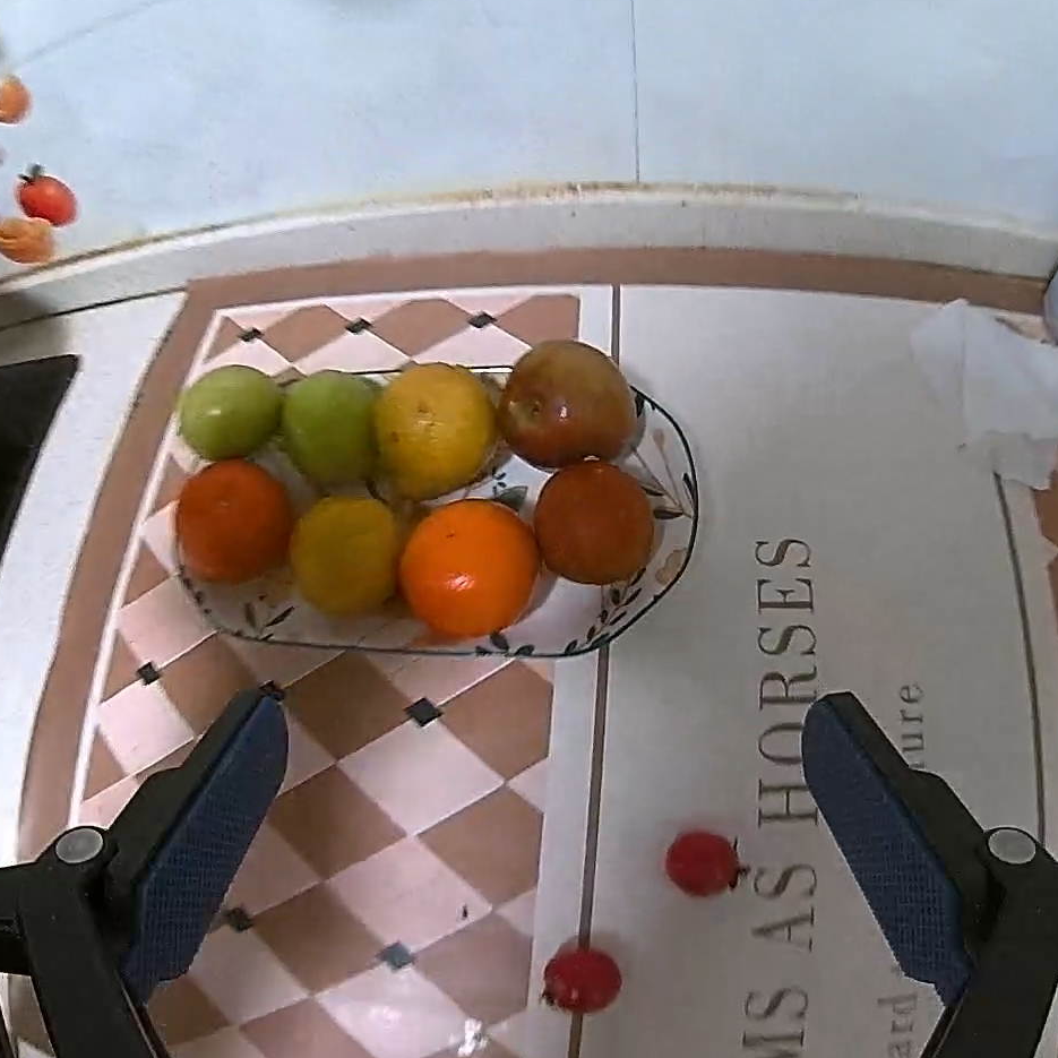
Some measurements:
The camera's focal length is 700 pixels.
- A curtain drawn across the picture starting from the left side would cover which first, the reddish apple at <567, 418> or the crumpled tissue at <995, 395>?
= the reddish apple
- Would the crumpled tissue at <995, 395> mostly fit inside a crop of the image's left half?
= no
